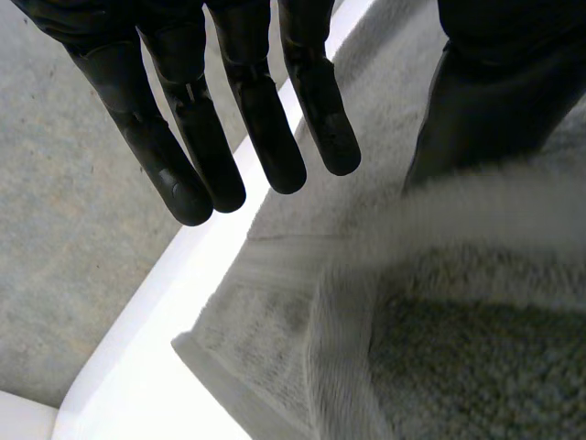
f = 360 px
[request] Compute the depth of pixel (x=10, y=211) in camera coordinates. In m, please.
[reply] The camera is 0.481 meters from pixel (x=10, y=211).
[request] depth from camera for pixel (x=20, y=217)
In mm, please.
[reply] The depth is 487 millimeters.
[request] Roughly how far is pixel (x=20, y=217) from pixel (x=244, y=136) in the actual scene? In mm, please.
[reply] Best guess: 345 millimeters.
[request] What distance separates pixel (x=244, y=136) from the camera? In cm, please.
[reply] It's about 60.9 centimeters away.
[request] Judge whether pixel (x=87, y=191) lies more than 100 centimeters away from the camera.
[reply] no
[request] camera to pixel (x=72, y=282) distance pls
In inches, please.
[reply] Roughly 20.6 inches.
